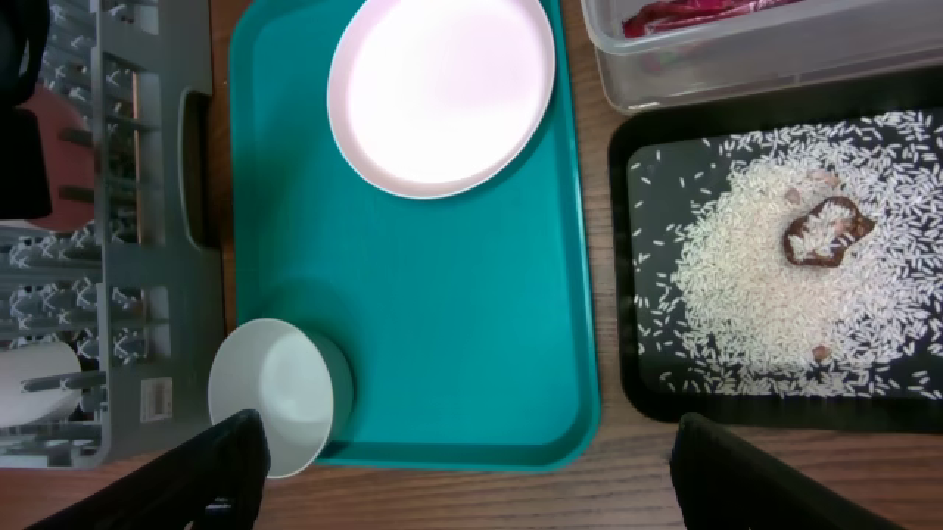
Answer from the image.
Q1. You're trying to reach the grey dish rack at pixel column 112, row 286. Move left or right?
A1. left

Q2. quick check: the small white bowl at pixel column 280, row 374 left or right of the tool tip
A2. left

Q3. Which way is the teal tray at pixel column 439, row 284, left or right of the gripper jaws?
A3. left

Q4. What is the lateral distance, with direction, from the gripper tips to the black tray at pixel column 902, row 90 in metres? Round it. Use signs: + is left.
A4. -0.25

Q5. Along the approach direction, how far must the gripper still advance to reach the black tray at pixel column 902, row 90 in metres? Round it.
A5. 0.22

Q6. How far should I advance the hand so its fingertips are level with the grey dish rack in metres? Round it.
A6. 0.24

Q7. Tell me the along-axis distance from the gripper's tips to the teal tray at pixel column 439, row 284. (in metres) Round it.
A7. 0.26

Q8. What forward advance puts the fingertips level with the small white bowl at pixel column 280, row 374 in metres? Round it.
A8. 0.26

